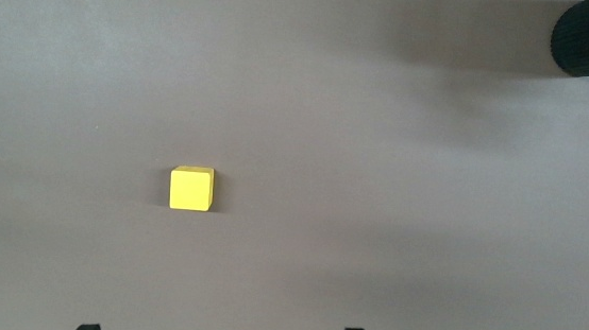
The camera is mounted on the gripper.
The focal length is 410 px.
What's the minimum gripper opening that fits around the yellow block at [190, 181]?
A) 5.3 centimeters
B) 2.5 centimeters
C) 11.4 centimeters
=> A
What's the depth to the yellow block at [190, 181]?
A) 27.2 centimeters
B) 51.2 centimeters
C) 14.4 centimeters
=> B
